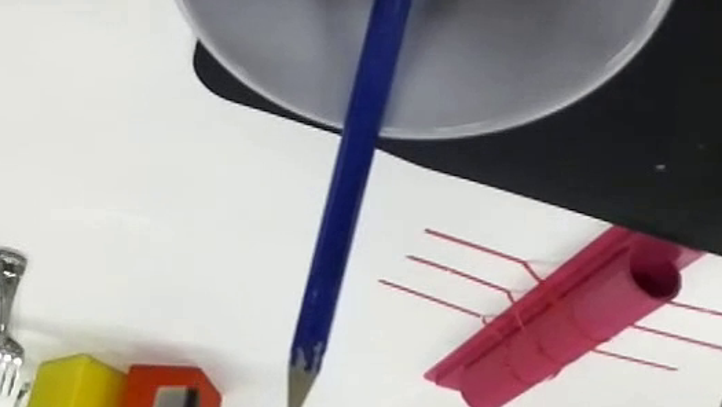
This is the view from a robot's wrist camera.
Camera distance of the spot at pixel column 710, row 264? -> Maybe 41.9 centimetres.
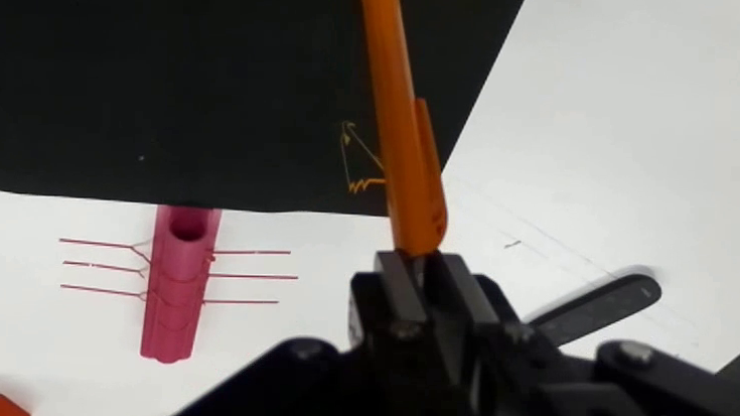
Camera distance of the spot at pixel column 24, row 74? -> Maybe 36.3 centimetres.
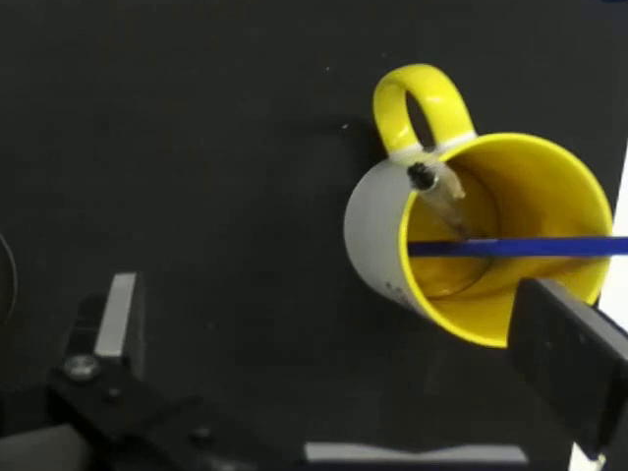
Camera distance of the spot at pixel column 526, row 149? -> Maybe 28.2 centimetres.
